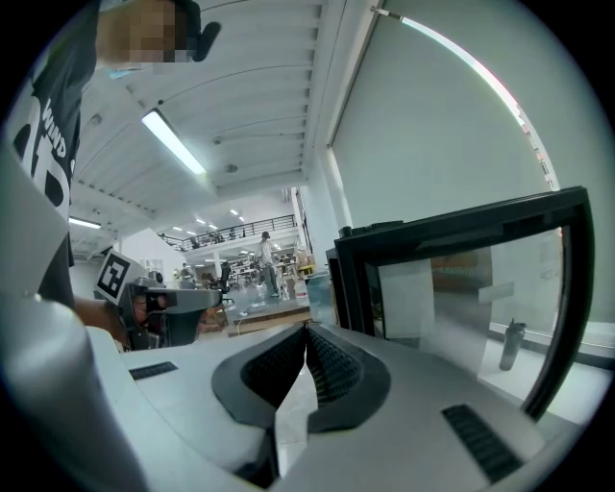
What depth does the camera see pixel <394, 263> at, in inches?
approx. 6.3 inches

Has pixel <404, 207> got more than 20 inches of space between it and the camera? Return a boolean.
true

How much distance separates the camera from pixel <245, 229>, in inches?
approx. 173.4 inches

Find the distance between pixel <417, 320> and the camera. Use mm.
approx. 157 millimetres

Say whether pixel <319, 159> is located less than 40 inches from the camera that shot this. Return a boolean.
false

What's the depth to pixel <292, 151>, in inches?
approx. 93.3 inches

